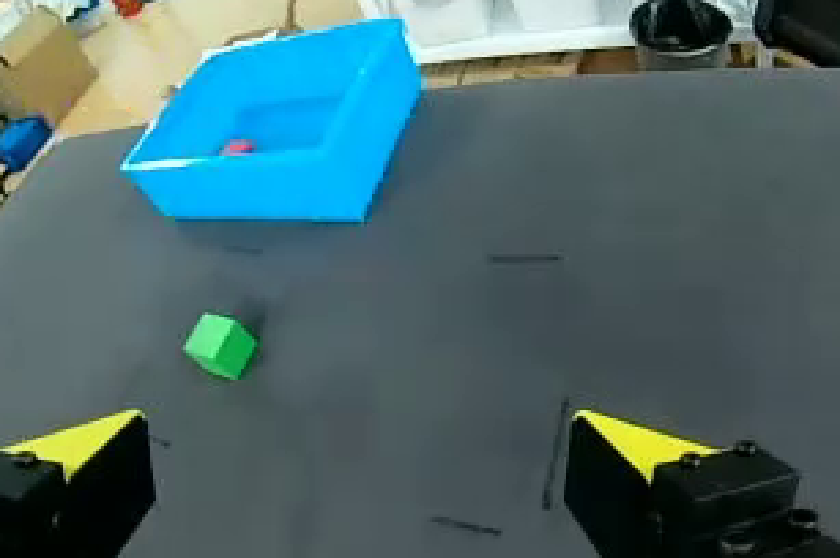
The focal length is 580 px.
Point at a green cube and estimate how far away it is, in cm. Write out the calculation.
Position in the image: (222, 343)
Edges: (193, 326), (250, 364)
Size in pixels = √((250 - 193)² + (364 - 326)²) = 69 px
Actual size ≈ 4.5 cm
Distance from the camera = focal length · actual size / size in pixels = 580 · 4.5 / 69 = 37.8 cm
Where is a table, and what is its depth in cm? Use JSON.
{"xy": [775, 291], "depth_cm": 25.7}
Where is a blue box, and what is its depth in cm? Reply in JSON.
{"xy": [255, 190], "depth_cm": 42.6}
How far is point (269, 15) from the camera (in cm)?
265.4
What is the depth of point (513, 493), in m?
0.250
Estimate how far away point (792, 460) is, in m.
0.199
